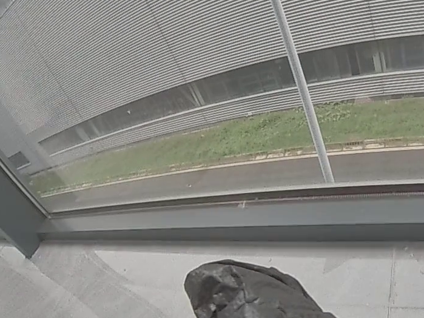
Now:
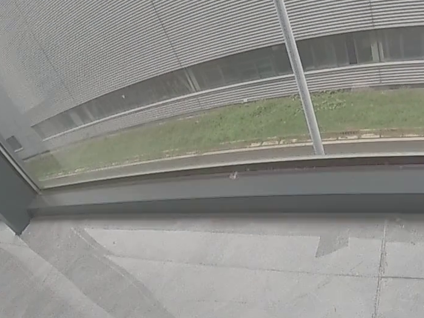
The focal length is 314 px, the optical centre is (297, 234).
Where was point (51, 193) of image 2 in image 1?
[61, 218]
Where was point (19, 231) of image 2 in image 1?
[29, 254]
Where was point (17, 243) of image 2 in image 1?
[27, 266]
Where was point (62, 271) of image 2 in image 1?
[75, 296]
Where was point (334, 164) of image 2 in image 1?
[343, 191]
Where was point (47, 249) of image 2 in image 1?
[58, 274]
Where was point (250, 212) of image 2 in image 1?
[260, 239]
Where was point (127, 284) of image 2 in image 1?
[139, 312]
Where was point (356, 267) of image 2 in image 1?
[367, 297]
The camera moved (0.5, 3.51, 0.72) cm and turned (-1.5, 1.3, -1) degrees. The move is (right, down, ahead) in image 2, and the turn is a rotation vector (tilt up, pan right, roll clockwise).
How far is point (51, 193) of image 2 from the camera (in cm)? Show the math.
Same point in image 1: (61, 218)
Lens distortion: too large to triangulate
Depth by eye ≈ 88.2 cm
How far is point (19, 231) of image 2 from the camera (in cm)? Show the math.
Same point in image 1: (29, 254)
Lens distortion: too large to triangulate
Depth by eye ≈ 88.7 cm
